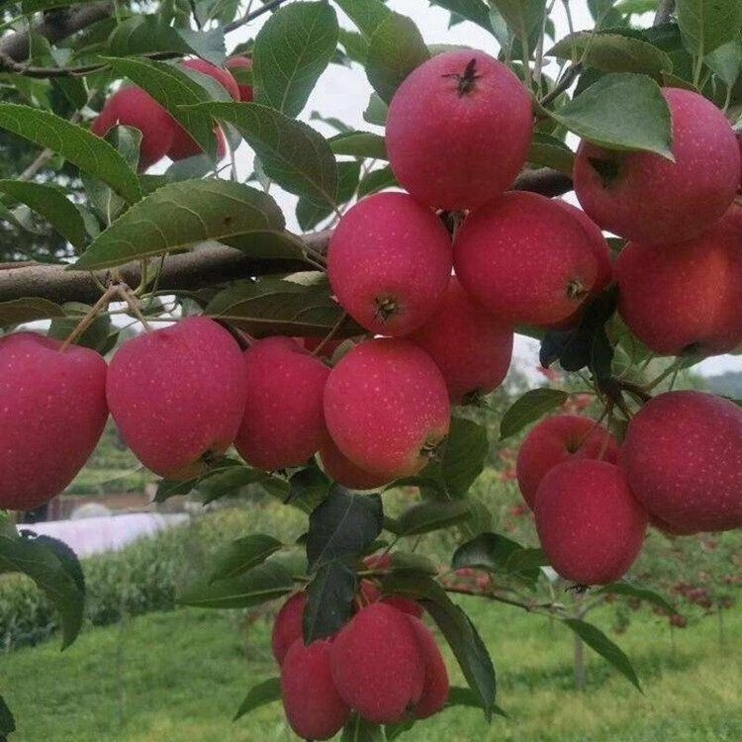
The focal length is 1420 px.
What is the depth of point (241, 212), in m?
0.506
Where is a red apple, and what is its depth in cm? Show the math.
Pixel: (179, 396)
Endpoints: (163, 475), (193, 317)
Size in pixels = √((193 − 163)² + (475 − 317)²) = 161 px
Real size ≈ 5.6 cm
Depth = focal length × real size / size in pixels = 1420 × 5.6 / 161 = 49.4 cm
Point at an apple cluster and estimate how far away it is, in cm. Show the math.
Pixel: (159, 118)
Endpoints: (100, 136), (250, 86)
Size in pixels = √((250 − 100)² + (136 − 86)²) = 158 px
Real size ≈ 9.1 cm
Depth = focal length × real size / size in pixels = 1420 × 9.1 / 158 = 81.8 cm
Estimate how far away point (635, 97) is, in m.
0.455
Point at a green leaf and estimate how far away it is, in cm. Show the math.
Pixel: (184, 223)
Endpoints: (73, 266), (273, 201)
Size in pixels = √((273 − 73)² + (266 − 201)²) = 210 px
Real size ≈ 7.2 cm
Depth = focal length × real size / size in pixels = 1420 × 7.2 / 210 = 48.7 cm
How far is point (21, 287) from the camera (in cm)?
54.5
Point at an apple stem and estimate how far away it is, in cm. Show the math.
Pixel: (89, 317)
Endpoints: (59, 351), (116, 286)
Size in pixels = √((116 − 59)² + (351 − 286)²) = 86 px
Real size ≈ 3.2 cm
Depth = focal length × real size / size in pixels = 1420 × 3.2 / 86 = 52.8 cm
